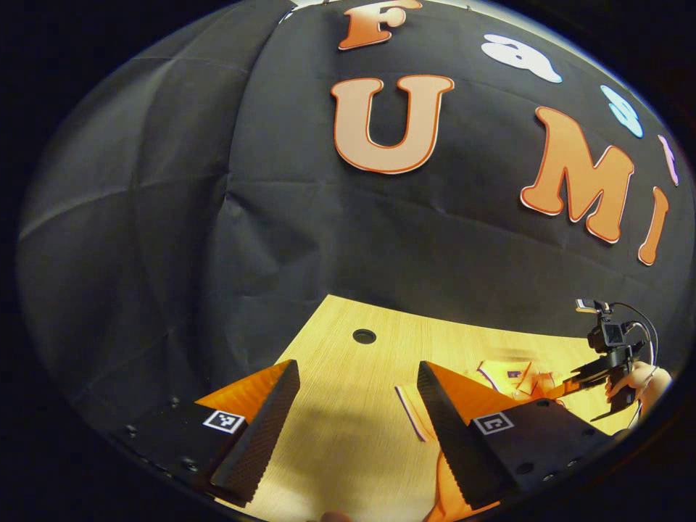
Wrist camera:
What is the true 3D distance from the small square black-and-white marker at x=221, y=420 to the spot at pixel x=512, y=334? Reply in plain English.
Straight-line distance, the small square black-and-white marker at x=221, y=420 to the spot at pixel x=512, y=334: 71.9 centimetres.
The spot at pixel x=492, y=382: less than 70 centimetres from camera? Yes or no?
yes
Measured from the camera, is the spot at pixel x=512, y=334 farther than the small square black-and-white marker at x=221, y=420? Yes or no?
yes
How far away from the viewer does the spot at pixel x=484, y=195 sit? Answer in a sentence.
The photo places the spot at pixel x=484, y=195 at a depth of 42.2 centimetres.
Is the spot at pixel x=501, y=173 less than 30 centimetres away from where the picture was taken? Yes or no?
no
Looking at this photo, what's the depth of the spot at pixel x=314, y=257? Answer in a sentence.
The estimated depth of the spot at pixel x=314, y=257 from the camera is 61.1 centimetres.
